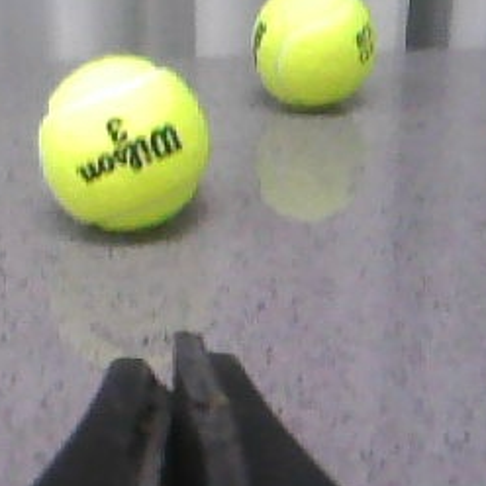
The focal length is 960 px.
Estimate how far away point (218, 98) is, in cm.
57.7
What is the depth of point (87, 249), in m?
0.387
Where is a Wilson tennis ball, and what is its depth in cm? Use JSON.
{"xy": [312, 28], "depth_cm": 51.0}
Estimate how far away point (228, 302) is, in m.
0.341
